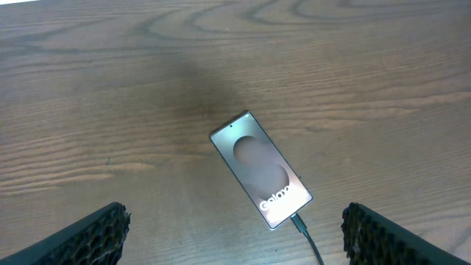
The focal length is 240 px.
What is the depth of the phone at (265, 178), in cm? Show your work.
Actual size ~ 16.3 cm
Edges: (226, 124), (292, 214)
Size in the image = sqrt((292 - 226)**2 + (214 - 124)**2) = 112 px
Distance = focal length * actual size / size in the image = 240 * 16.3 / 112 = 34.9 cm
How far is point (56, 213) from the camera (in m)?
0.326
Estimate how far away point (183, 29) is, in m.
0.432
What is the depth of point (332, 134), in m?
0.385
